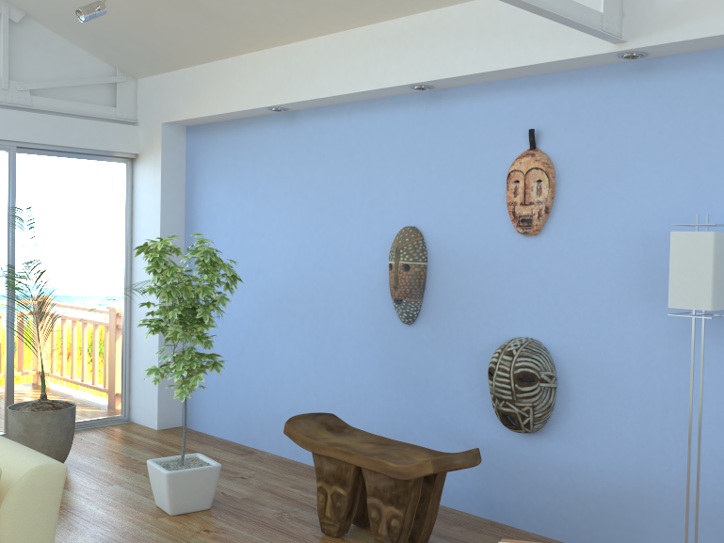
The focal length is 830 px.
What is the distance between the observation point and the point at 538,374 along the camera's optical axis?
12.6 feet

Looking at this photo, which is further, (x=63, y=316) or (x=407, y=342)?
(x=63, y=316)

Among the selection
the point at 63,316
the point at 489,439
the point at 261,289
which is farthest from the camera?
the point at 63,316

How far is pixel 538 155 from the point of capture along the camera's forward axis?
3.91 metres

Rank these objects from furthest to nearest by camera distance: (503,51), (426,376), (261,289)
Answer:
(261,289), (426,376), (503,51)

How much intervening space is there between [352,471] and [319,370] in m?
1.35

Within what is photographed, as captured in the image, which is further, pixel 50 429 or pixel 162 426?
pixel 162 426

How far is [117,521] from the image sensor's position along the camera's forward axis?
4102 millimetres

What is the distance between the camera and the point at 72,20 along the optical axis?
18.3 feet

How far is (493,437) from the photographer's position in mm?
4156

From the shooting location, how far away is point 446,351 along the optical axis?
14.4 ft

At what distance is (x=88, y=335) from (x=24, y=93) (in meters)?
1.74

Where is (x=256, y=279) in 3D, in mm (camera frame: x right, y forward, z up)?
(-695, 5554, -50)

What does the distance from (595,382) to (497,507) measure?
0.87m

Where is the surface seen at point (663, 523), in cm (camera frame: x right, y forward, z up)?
(129, 351, -108)

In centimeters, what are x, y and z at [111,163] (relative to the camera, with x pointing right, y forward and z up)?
(-183, 621, 79)

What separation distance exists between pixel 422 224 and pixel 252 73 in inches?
62.5

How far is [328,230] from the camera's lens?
5.04m

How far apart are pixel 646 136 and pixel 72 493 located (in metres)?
3.44

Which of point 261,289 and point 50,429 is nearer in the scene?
point 50,429

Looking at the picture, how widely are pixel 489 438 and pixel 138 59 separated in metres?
3.61

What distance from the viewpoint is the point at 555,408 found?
3.89 meters

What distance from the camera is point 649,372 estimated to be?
3550 mm
